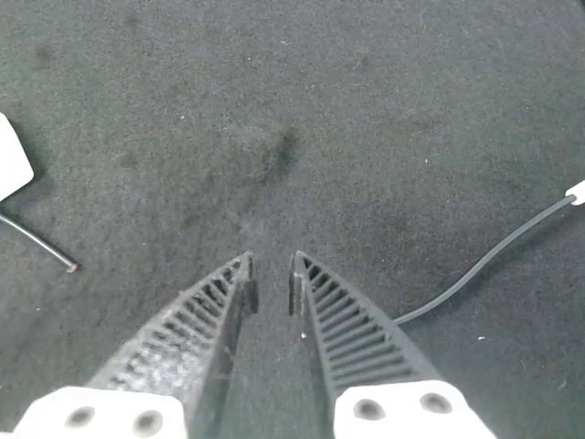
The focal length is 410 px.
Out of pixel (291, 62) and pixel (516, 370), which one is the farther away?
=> Probably pixel (291, 62).
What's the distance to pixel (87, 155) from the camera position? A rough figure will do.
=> 22 cm or so.
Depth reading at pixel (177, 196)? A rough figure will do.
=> Looks like 20 cm.
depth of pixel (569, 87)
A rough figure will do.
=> The depth is 19 cm.
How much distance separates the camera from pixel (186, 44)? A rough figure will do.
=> About 23 cm from the camera.
